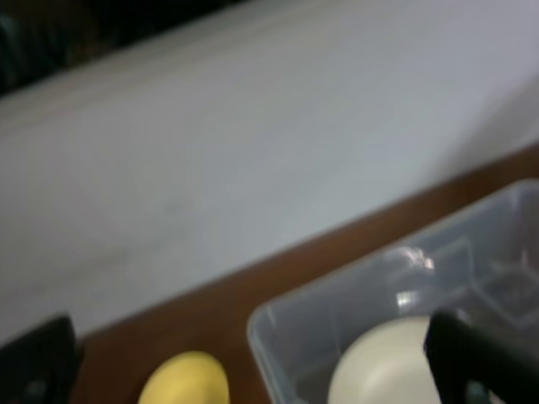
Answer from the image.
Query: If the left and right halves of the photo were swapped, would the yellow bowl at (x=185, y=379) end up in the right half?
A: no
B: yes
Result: B
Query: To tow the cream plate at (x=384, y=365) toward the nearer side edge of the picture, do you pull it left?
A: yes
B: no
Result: B
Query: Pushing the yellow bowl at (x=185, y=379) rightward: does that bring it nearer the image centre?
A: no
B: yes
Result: B
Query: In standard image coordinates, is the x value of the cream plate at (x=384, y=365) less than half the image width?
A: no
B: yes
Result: A
